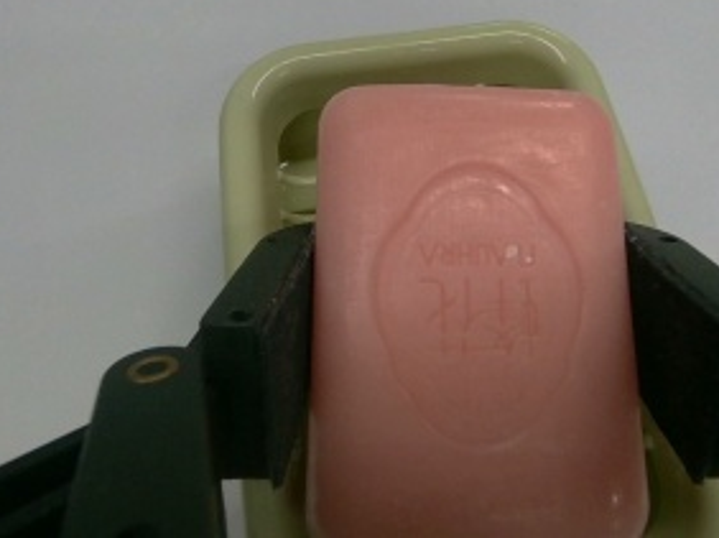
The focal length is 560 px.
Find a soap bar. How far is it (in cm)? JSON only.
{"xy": [472, 437], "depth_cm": 7.7}
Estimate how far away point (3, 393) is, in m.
0.127
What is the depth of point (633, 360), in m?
0.085
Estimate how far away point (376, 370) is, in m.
0.078
